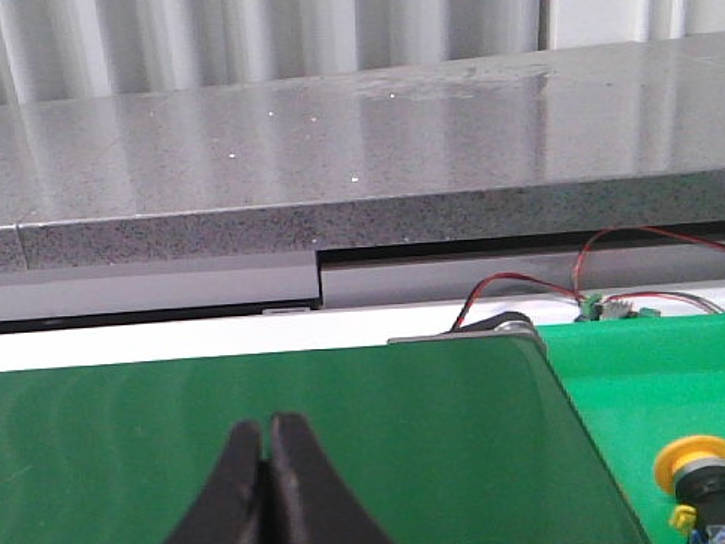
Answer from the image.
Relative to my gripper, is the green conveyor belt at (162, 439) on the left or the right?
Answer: Left for the green conveyor belt at (162, 439).
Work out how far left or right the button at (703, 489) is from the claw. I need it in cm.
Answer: From here, 19.5 cm right.
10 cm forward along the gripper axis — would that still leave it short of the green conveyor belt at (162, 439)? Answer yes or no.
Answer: yes
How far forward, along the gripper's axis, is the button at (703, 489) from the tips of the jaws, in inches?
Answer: Roughly 7.3 in ahead of the tips.
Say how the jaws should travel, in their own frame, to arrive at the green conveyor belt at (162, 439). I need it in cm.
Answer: You'd move 5.0 cm left, 12.0 cm down and 19.3 cm forward.
